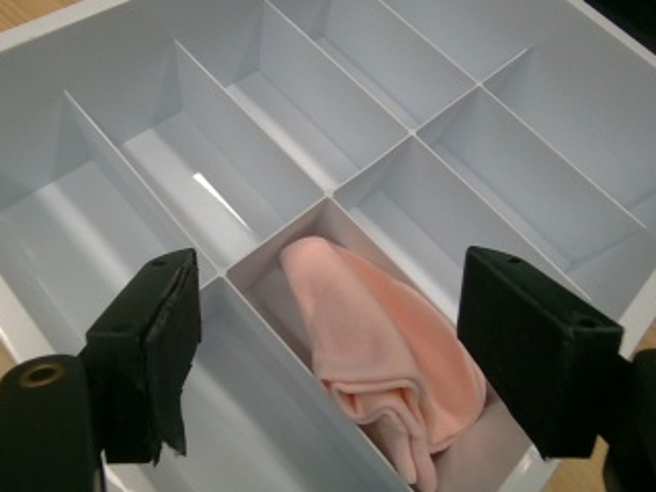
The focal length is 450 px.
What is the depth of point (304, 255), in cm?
19.7
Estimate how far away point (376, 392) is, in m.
0.151
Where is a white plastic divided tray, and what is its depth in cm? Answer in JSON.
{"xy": [281, 76], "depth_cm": 27.1}
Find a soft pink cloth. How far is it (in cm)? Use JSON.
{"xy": [396, 370], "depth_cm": 14.8}
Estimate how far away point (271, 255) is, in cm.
20.1
